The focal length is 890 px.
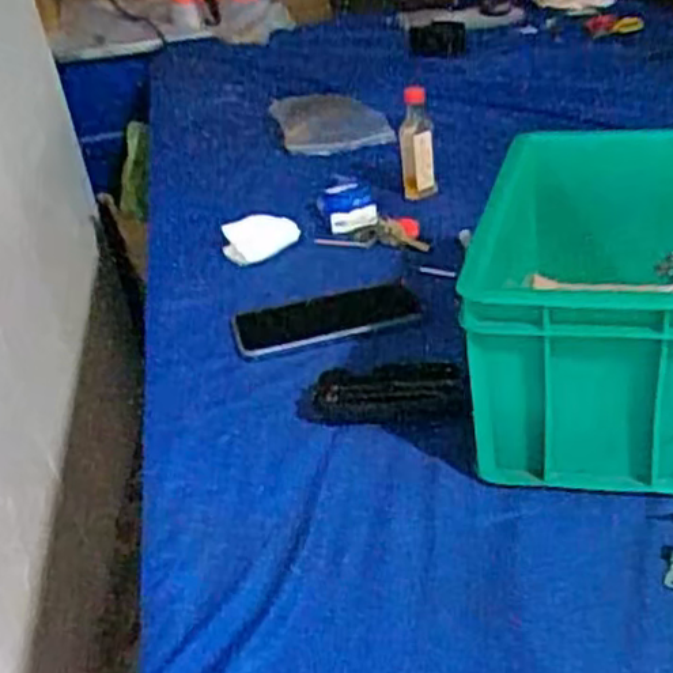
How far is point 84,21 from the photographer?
77.73 inches

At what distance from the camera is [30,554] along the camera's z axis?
119.0 cm

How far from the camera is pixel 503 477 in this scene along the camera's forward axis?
1.905 ft

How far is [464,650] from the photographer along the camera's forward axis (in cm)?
47.0

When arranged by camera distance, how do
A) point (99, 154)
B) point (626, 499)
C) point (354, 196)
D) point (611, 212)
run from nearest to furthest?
point (626, 499) → point (611, 212) → point (354, 196) → point (99, 154)

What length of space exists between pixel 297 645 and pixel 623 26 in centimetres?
141.1

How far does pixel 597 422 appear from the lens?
0.540m

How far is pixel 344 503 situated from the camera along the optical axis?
581 millimetres

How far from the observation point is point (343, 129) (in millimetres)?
1167

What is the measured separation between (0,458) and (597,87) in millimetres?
1195

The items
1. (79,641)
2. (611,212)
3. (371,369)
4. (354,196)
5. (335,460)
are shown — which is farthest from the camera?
(79,641)

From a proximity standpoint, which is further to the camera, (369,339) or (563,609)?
(369,339)

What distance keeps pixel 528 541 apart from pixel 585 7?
1571mm

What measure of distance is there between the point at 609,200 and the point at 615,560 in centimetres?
37.3

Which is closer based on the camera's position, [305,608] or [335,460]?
[305,608]

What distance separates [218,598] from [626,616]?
0.234 metres

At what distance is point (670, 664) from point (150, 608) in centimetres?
29.1

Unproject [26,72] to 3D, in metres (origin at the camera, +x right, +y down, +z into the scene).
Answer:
(-0.501, -0.426, 1.552)

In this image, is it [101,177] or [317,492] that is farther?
[101,177]

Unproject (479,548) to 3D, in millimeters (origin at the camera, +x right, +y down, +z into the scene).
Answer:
(87, 130, 531)

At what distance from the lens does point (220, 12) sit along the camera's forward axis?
175.5 centimetres

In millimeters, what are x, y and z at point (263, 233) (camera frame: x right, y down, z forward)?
(-71, -101, 907)

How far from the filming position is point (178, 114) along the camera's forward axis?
1.424 meters
